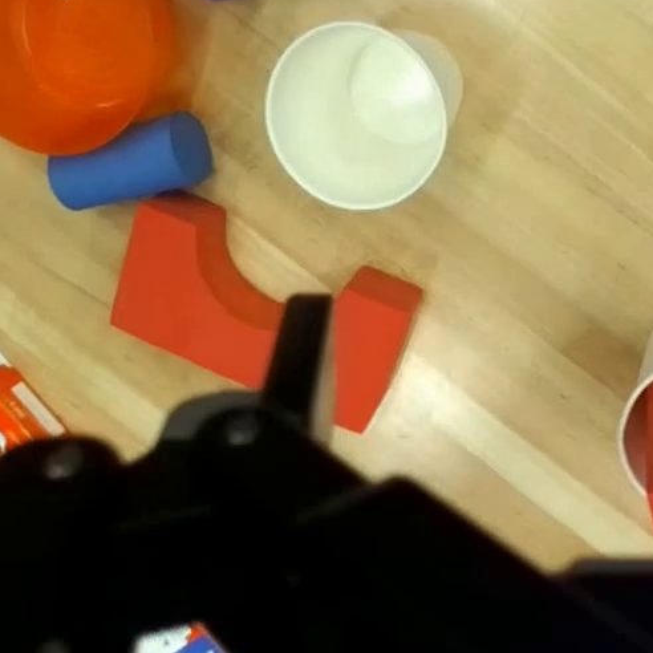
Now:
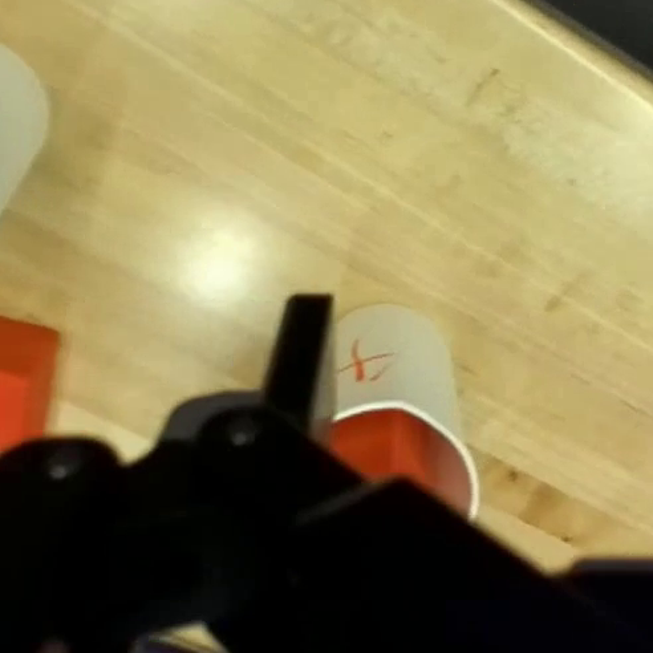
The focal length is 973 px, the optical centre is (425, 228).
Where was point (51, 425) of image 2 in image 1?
[398, 371]
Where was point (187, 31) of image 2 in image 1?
[586, 41]
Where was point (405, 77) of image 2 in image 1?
out of view
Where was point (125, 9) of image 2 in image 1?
[540, 19]
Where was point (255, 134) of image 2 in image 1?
[625, 134]
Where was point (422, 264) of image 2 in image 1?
out of view
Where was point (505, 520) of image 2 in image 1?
out of view
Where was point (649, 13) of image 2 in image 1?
out of view
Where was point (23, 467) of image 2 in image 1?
on the gripper
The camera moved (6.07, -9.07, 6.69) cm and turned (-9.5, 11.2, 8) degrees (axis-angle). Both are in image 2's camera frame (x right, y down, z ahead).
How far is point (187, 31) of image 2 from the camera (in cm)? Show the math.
In image 1: (586, 41)
Lens distortion: small
Without the rotation = (586, 41) rotated by (9.5, -11.2, -8) degrees = (357, -139)
Shift in x = 357 - 187 = 170 px
Pixels from centre = 357 - 425 = -68 px
Depth = (focal length * move right - pixels from centre * move ahead) / shift = (973 * 6.07 - (-68) * 6.69) / 170 = (5906.11 - (-454.92)) / 170 = 6361.03 / 170 = 37.4 cm
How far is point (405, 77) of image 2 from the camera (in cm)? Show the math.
In image 1: out of view, so can't triangulate
Estimated depth ~ 38.1 cm
